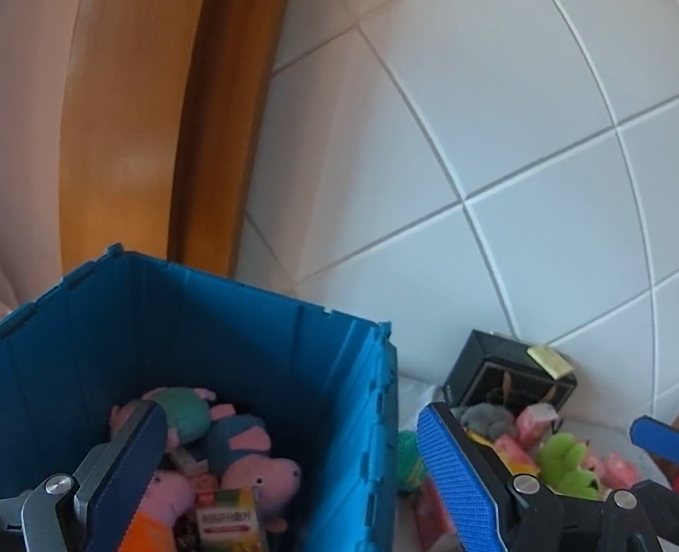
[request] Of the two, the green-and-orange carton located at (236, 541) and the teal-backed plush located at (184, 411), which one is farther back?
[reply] teal-backed plush
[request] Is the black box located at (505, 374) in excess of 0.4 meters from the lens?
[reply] yes
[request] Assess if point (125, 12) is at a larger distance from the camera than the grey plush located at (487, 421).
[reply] no
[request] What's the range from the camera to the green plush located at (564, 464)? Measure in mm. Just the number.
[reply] 621
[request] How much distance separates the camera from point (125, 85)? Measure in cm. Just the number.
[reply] 56.6
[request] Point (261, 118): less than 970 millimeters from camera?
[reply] yes
